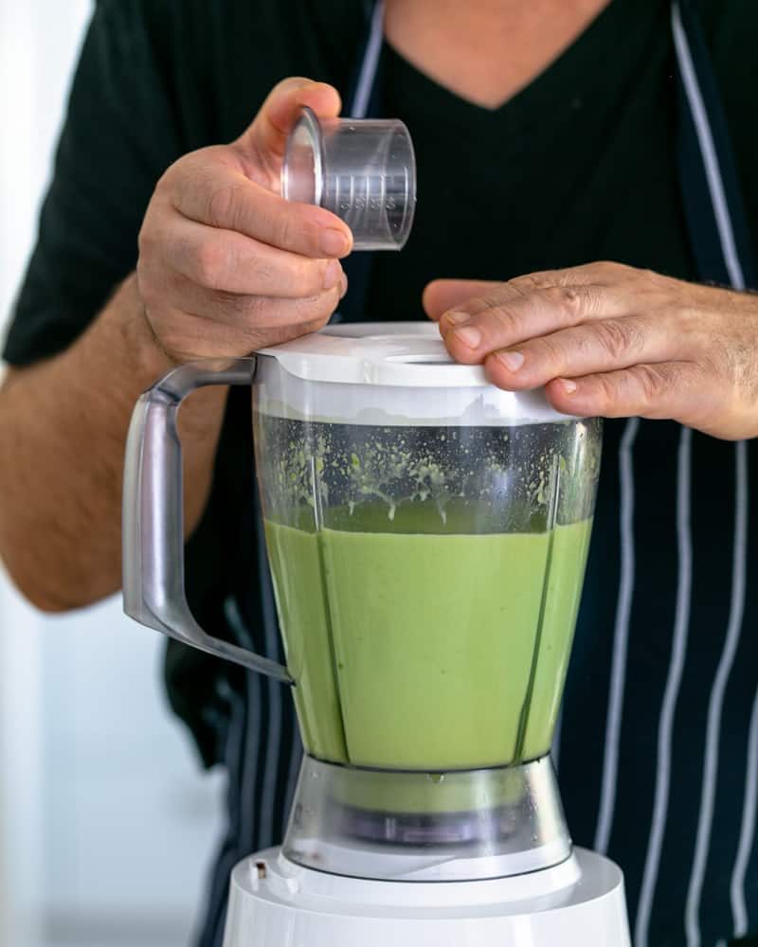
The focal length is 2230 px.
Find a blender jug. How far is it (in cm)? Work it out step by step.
Position in the image: (397, 588)
Endpoints: (317, 334), (484, 876)
Span in pixels = sqrt((484 - 317)^2 + (876 - 334)^2) = 567 px
Actual span: about 23.6 cm
Distance = focal length * actual span / span in pixels = 2230 * 23.6 / 567 = 92.8 cm
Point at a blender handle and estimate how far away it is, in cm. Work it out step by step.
Position in the image: (168, 511)
Endpoints: (165, 378), (176, 639)
Span in pixels = sqrt((176 - 165)^2 + (639 - 378)^2) = 261 px
Actual span: about 10.9 cm
Distance = focal length * actual span / span in pixels = 2230 * 10.9 / 261 = 93.1 cm
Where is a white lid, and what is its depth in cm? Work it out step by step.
Position in the image: (392, 380)
Endpoints: (261, 354), (566, 417)
Span in pixels = sqrt((566 - 261)^2 + (417 - 354)^2) = 311 px
Actual span: about 12.5 cm
Distance = focal length * actual span / span in pixels = 2230 * 12.5 / 311 = 89.6 cm
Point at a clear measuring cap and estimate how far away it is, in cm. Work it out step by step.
Position in the image: (355, 175)
Endpoints: (295, 126), (412, 223)
Span in pixels = sqrt((412 - 295)^2 + (223 - 126)^2) = 152 px
Actual span: about 6.5 cm
Distance = focal length * actual span / span in pixels = 2230 * 6.5 / 152 = 95.4 cm
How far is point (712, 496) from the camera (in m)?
1.151
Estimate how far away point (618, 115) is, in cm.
116.9
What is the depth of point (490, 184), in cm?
117.3
